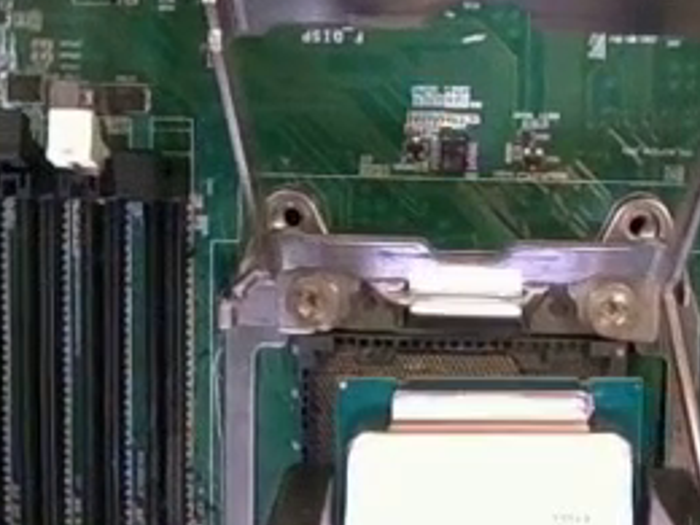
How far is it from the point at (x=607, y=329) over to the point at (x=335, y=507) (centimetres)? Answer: approx 5 cm
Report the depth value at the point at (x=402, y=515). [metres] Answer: 0.14 m.
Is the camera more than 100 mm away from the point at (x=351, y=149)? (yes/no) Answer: Yes.
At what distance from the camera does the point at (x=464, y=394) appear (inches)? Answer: Maybe 6 in.
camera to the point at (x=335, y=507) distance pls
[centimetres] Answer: 15 cm from the camera.
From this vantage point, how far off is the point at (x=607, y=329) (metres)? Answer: Depth: 0.16 m.
